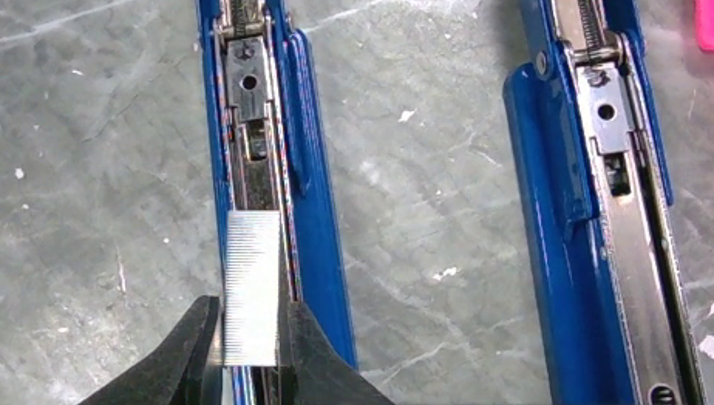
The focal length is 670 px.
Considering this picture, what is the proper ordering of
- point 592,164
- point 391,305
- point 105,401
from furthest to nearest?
point 391,305
point 592,164
point 105,401

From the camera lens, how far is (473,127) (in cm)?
20.0

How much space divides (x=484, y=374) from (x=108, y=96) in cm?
13.9

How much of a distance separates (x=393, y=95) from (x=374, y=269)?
2.03 inches

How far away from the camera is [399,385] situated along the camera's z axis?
0.190 m

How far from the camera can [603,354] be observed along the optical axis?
17.4 centimetres

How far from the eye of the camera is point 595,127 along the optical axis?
0.566ft

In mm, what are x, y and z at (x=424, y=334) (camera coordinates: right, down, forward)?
(18, 38, 192)

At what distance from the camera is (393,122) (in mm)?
200

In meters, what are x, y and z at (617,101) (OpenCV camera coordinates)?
(0.063, -0.025, 0.175)

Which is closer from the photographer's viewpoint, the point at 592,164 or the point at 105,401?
the point at 105,401

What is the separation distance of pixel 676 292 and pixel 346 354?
0.083 meters

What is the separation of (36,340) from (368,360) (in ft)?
0.331

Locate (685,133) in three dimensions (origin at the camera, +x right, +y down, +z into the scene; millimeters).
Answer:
(91, -19, 199)

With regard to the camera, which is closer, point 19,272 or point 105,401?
point 105,401

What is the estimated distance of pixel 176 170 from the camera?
20.0 centimetres

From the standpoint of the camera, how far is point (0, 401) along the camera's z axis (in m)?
0.191

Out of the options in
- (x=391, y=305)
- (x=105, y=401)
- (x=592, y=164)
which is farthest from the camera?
(x=391, y=305)

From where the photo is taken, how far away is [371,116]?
201 mm

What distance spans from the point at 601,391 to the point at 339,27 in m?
0.125

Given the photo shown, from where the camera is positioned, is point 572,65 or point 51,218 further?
point 51,218

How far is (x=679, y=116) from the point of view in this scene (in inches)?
7.85

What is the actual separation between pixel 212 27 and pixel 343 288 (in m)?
0.081
